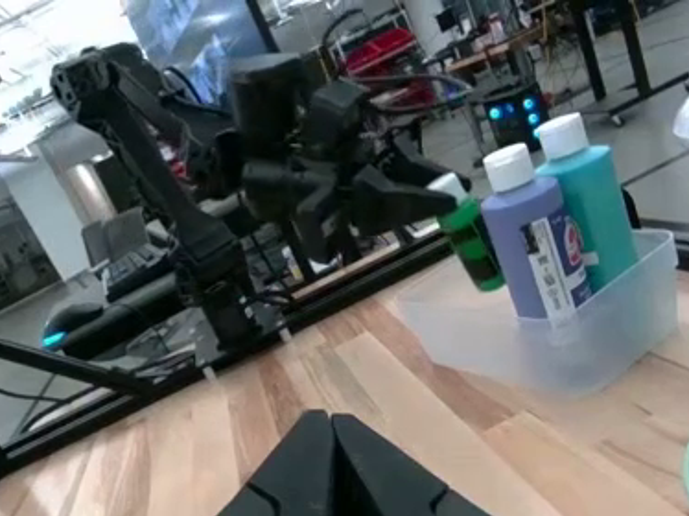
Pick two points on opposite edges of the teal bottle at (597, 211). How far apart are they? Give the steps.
True size ~ 10.9 cm
Edges: (554, 121), (625, 269)
Size in the image = sqrt((625 - 554)**2 + (269 - 121)**2) = 164 px
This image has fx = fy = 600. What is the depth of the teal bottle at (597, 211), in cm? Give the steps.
Distance from the camera = focal length * true size / size in the image = 600 * 10.9 / 164 = 39.9 cm
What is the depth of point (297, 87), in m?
0.516
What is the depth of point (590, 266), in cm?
38.9
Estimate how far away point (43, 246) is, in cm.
450.1
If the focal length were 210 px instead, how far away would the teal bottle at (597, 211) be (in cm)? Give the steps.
Distance from the camera = focal length * true size / size in the image = 210 * 10.9 / 164 = 14.0 cm
